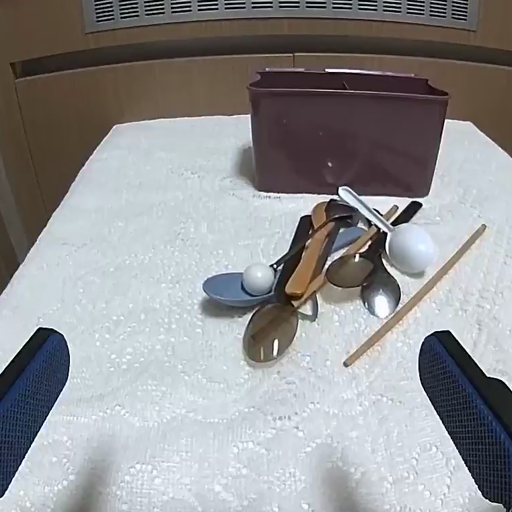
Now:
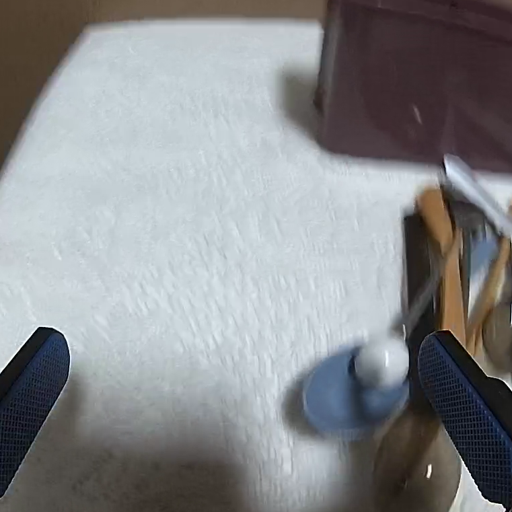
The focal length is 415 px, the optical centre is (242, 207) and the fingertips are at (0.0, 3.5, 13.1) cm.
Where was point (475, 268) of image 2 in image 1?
[340, 240]
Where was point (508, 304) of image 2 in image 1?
[367, 260]
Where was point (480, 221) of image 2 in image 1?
[356, 217]
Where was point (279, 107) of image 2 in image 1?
[235, 166]
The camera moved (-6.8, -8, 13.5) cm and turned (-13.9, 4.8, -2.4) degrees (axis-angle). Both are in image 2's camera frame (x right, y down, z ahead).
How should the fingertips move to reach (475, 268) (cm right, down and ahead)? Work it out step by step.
Match in image 1: (340, 240)
Lens distortion: too large to triangulate
Depth: about 18.6 cm
Right of the camera: about 11.9 cm
Down from the camera: about 3.1 cm
From the fingertips = (right, down, depth) - fingertips = (11.9, 3.1, 18.6) - (0.0, 3.5, 13.1) = (11.9, -0.4, 5.5) cm
Between the fingers? no
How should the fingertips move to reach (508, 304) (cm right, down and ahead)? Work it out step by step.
Match in image 1: (367, 260)
Lens distortion: too large to triangulate
Depth: about 16.5 cm
Right of the camera: about 12.7 cm
Down from the camera: about 4.7 cm
From the fingertips = (right, down, depth) - fingertips = (12.7, 4.7, 16.5) - (0.0, 3.5, 13.1) = (12.7, 1.2, 3.4) cm
Between the fingers? no
